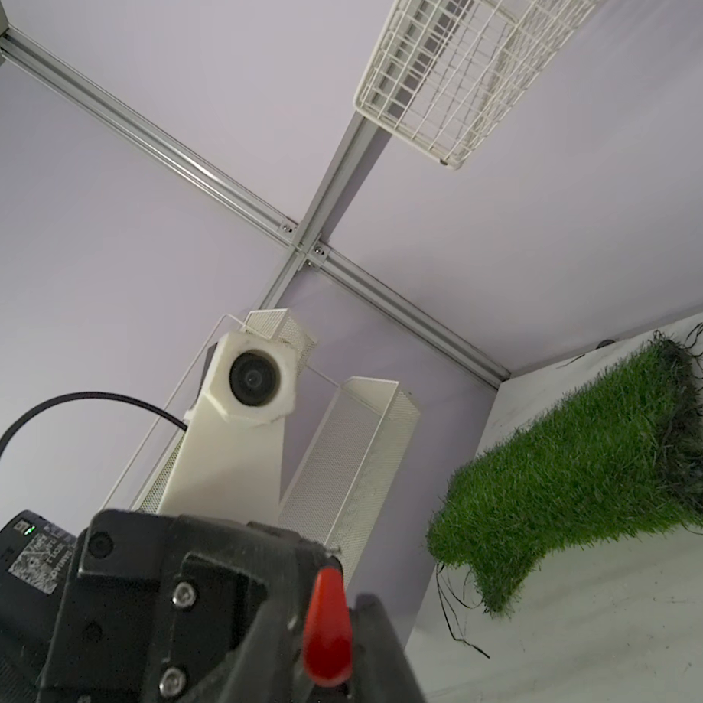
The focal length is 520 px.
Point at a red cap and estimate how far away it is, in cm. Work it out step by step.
Location: (325, 627)
Endpoints: (327, 566), (327, 687)
Span in pixels = 687 - 566 = 121 px
True span ≈ 2.2 cm
Distance from the camera = focal length × true span / span in pixels = 520 × 2.2 / 121 = 9.5 cm
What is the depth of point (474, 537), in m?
0.575
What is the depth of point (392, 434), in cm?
65.8
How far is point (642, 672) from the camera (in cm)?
38.3
